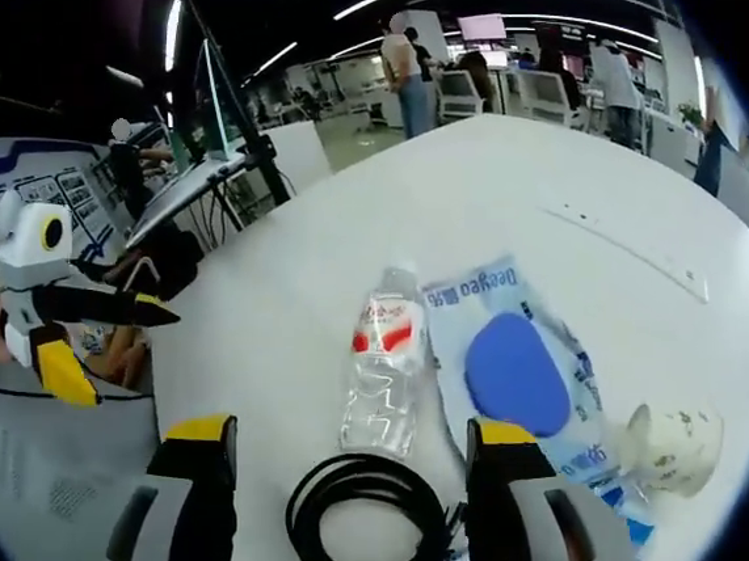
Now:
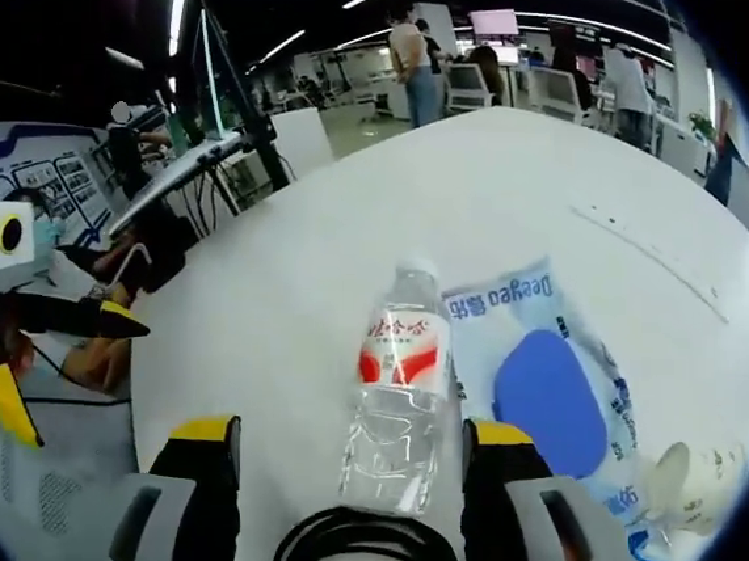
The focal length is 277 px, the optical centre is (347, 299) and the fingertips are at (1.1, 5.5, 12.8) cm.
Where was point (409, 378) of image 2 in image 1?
[390, 347]
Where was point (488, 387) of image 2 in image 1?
[460, 360]
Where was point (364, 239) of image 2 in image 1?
[357, 246]
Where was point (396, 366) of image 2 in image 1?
[380, 339]
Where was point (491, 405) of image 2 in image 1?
[463, 375]
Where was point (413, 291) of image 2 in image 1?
[396, 286]
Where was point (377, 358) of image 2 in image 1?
[366, 334]
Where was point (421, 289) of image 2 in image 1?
[403, 283]
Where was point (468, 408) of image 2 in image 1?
[444, 377]
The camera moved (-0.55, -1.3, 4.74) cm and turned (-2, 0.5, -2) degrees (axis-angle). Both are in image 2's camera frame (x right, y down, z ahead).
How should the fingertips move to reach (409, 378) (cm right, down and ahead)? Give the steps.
In image 1: (390, 347)
Lens distortion: small
Corrected for the turn = (390, 347) rotated by (2, -0.5, 2) degrees = (386, 338)
Disparity in y = 338 - 378 = -40 px
Pixels from centre = 338 - 299 = 39 px
Depth = (focal length × move down - pixels from centre × move ahead) / disparity = (277 × (-1.3) - 39 × 4.74) / (-40) = (-360.1 - 184.86) / (-40) = -544.96 / (-40) = 13.6 cm
Right of the camera ≈ 3.2 cm
Down from the camera ≈ 4.1 cm
From the fingertips = (right, down, depth) - fingertips = (3.2, 4.1, 13.6) - (1.1, 5.5, 12.8) = (2.1, -1.4, 0.8) cm
Would the fingertips close on that exact spot? maybe
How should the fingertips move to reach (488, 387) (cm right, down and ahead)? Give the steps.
In image 1: (460, 360)
Lens distortion: too large to triangulate
Depth ≈ 15.6 cm
Right of the camera ≈ 9.1 cm
Down from the camera ≈ 5.7 cm
From the fingertips = (right, down, depth) - fingertips = (9.1, 5.7, 15.6) - (1.1, 5.5, 12.8) = (8.0, 0.2, 2.8) cm
Would the fingertips close on that exact spot? no
